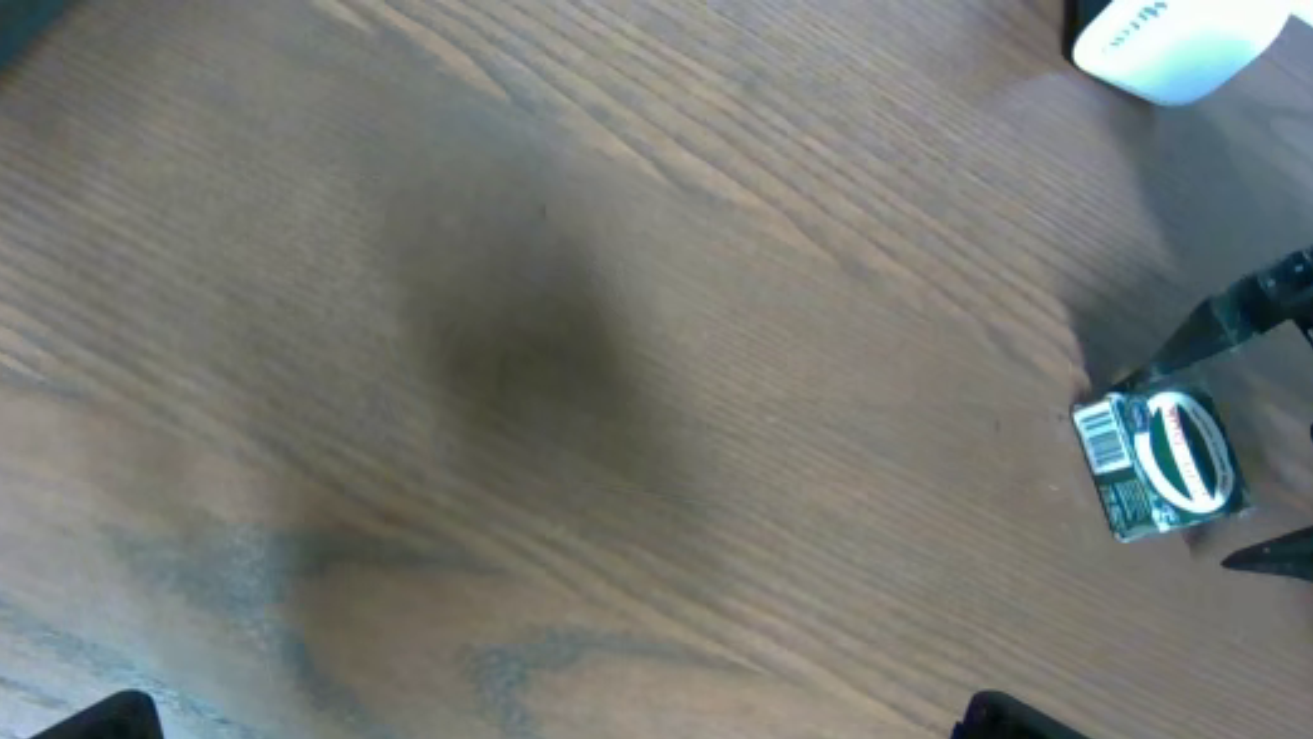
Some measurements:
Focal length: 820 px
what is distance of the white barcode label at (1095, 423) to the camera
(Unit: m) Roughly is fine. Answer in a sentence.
From where the picture was taken, the white barcode label at (1095, 423) is about 0.37 meters away.
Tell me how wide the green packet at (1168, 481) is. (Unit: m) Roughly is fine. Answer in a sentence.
The span of the green packet at (1168, 481) from edge to edge is 0.06 meters.
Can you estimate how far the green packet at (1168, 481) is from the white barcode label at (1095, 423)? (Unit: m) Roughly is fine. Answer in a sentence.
The segment joining the white barcode label at (1095, 423) and the green packet at (1168, 481) has a length of 0.04 meters.
